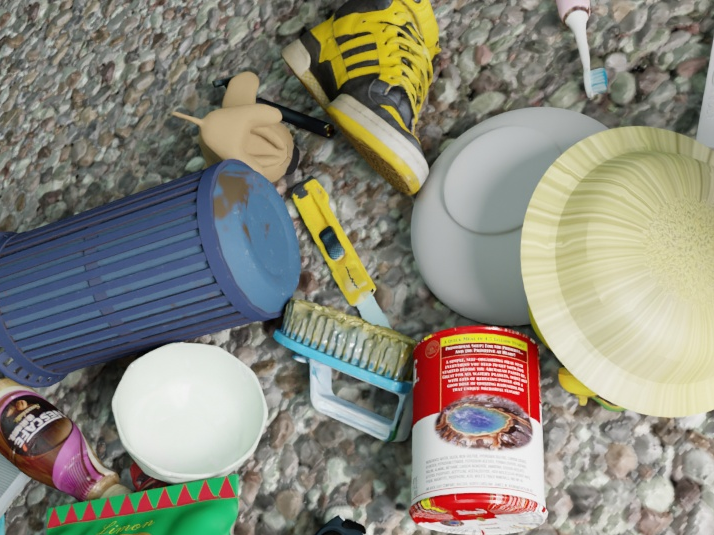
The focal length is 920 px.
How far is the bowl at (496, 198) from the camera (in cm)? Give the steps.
Edge pixels: (550, 107), (466, 317)
Actual span parallel to the image plane ≈ 16.5 cm
Apparent span = √((550 − 466)² + (317 − 107)²) = 226 px
Distance = focal length × actual span / apparent span = 920 × 16.5 / 226 = 67.2 cm
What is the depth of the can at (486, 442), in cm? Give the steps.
Edge pixels: (478, 326), (477, 534)
Actual span parallel to the image plane ≈ 13.7 cm
Apparent span = √((478 − 477)² + (534 − 326)²) = 208 px
Distance = focal length × actual span / apparent span = 920 × 13.7 / 208 = 60.6 cm
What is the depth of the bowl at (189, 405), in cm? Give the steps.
Edge pixels: (111, 410), (267, 410)
Actual span parallel to the image plane ≈ 12.2 cm
Apparent span = 267 − 111 = 156 px
Distance = focal length × actual span / apparent span = 920 × 12.2 / 156 = 71.9 cm
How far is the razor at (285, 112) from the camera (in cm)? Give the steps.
Edge pixels: (216, 80), (334, 135)
Actual span parallel to the image plane ≈ 12.1 cm
Apparent span = √((334 − 216)² + (135 − 80)²) = 130 px
Distance = focal length × actual span / apparent span = 920 × 12.1 / 130 = 85.6 cm
